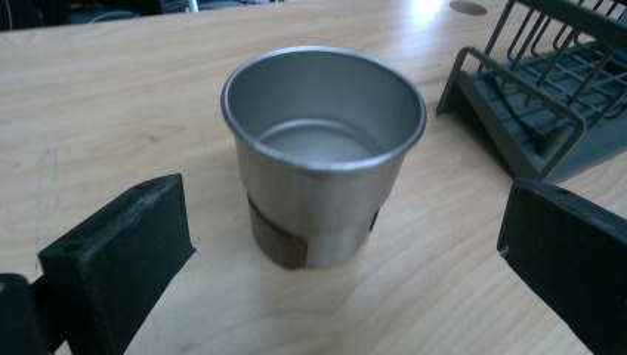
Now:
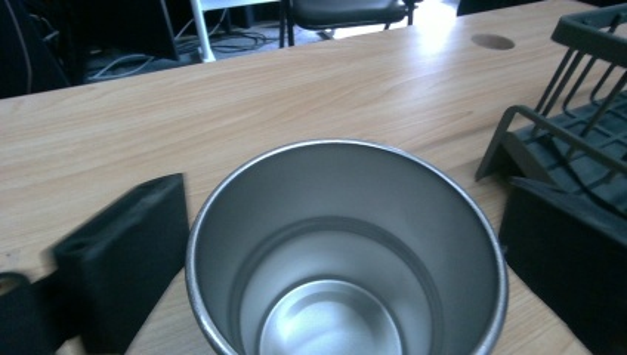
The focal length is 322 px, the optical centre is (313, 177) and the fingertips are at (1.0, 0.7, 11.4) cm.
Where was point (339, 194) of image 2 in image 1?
[323, 93]
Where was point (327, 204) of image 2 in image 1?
[314, 101]
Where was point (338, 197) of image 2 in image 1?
[322, 95]
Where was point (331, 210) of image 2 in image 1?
[317, 106]
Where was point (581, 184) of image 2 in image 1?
[513, 113]
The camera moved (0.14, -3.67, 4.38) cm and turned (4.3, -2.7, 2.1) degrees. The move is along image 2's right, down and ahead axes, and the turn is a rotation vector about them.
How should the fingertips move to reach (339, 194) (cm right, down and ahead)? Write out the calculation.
In image 1: (323, 93)
Lens distortion: small
With the camera's turn undone = (323, 93) rotated by (-4.3, 2.7, -2.1) degrees = (335, 118)
Shift in y = 118 − 194 = -76 px
Pixels from centre = 118 − 177 = -59 px
Depth = (focal length × move down − pixels from centre × move ahead) / shift = (322 × (-3.67) − (-59) × 4.38) / (-76) = (-1181.74 − (-258.42)) / (-76) = -923.32 / (-76) = 12.1 cm
Right of the camera = (x − centre x) × depth / focal length = (339 − 313) × 12.1 / 322 = 1.0 cm
Down from the camera = (y − centre y) × depth / focal length = (194 − 177) × 12.1 / 322 = 0.6 cm
From the fingertips = (right, down, depth) − fingertips = (1.0, 0.6, 12.1) − (1.0, 0.7, 11.4) = (0.0, -0.1, 0.7) cm
Between the fingers? maybe
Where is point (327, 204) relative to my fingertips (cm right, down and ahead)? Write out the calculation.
In image 1: (314, 101)
Lens distortion: small
With the camera's turn undone = (314, 101) rotated by (-4.3, 2.7, -2.1) degrees = (327, 126)
Shift in y = 126 − 204 = -78 px
Pixels from centre = 126 − 177 = -51 px
Depth = (focal length × move down − pixels from centre × move ahead) / shift = (322 × (-3.67) − (-51) × 4.38) / (-78) = (-1181.74 − (-223.38)) / (-78) = -958.36 / (-78) = 12.3 cm
Right of the camera = (x − centre x) × depth / focal length = (327 − 313) × 12.3 / 322 = 0.5 cm
Down from the camera = (y − centre y) × depth / focal length = (204 − 177) × 12.3 / 322 = 1.0 cm
From the fingertips = (right, down, depth) − fingertips = (0.5, 1.0, 12.3) − (1.0, 0.7, 11.4) = (-0.5, 0.3, 0.9) cm
Between the fingers? maybe
